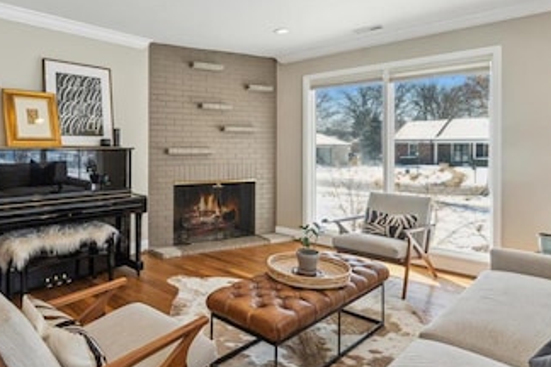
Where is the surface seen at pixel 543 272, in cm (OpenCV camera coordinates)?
(160, 51, 283)

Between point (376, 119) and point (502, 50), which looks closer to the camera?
point (502, 50)

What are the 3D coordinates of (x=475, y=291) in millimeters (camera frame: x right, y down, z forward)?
(1071, 568, 2518)

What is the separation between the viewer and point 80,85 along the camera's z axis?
379 centimetres

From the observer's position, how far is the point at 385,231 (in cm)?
407

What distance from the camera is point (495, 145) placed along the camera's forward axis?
13.5 ft

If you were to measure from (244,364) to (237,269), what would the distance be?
1.85 metres

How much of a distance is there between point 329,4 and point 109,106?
2417 mm

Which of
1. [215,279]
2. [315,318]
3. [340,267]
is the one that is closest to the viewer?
[315,318]

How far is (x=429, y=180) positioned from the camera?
460cm

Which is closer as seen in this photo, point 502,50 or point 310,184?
point 502,50

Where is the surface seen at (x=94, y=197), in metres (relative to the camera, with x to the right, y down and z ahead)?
(-1.74, 0.12, 3.70)

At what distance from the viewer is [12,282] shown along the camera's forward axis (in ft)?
10.8

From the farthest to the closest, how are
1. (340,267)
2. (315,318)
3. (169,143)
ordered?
(169,143), (340,267), (315,318)

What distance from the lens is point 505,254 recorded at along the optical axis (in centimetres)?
299

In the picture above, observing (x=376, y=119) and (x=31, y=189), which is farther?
(x=376, y=119)

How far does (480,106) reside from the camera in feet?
13.8

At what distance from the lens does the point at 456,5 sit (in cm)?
368

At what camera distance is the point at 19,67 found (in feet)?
11.0

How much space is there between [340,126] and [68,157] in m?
3.29

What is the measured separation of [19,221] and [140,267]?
49.2 inches

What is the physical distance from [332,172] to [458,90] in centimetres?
179

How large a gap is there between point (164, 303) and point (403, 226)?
224cm
